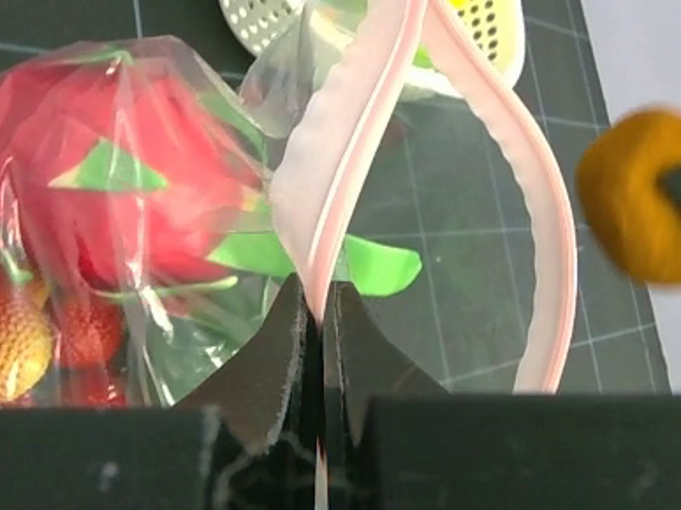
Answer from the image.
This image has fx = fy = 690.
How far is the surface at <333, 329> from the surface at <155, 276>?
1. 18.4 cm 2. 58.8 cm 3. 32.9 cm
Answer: 1. 18.4 cm
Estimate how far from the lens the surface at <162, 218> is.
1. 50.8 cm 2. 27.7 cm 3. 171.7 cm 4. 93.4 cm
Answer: 2. 27.7 cm
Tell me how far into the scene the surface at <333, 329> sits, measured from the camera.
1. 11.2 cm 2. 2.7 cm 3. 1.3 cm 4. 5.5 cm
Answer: 1. 11.2 cm
